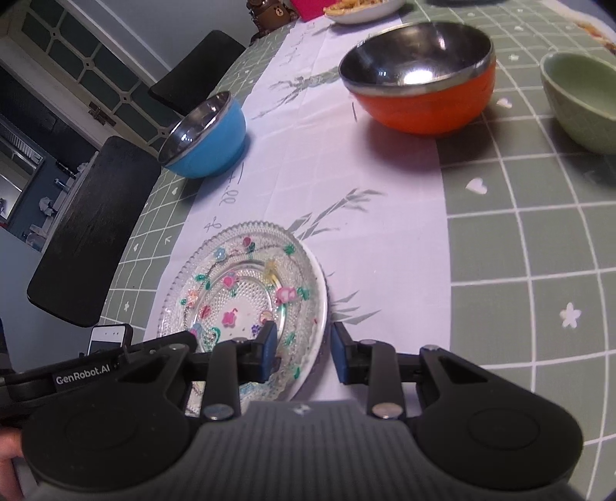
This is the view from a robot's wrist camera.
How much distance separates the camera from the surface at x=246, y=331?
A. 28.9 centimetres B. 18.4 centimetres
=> B. 18.4 centimetres
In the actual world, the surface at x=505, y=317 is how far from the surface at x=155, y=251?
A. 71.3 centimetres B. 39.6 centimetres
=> B. 39.6 centimetres
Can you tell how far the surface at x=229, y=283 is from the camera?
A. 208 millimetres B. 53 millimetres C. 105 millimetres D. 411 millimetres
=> A. 208 millimetres
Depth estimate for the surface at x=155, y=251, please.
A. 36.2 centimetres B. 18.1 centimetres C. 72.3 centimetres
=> A. 36.2 centimetres
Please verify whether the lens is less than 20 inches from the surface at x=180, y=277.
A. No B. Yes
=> B. Yes
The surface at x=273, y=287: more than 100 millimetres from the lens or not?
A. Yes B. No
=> A. Yes
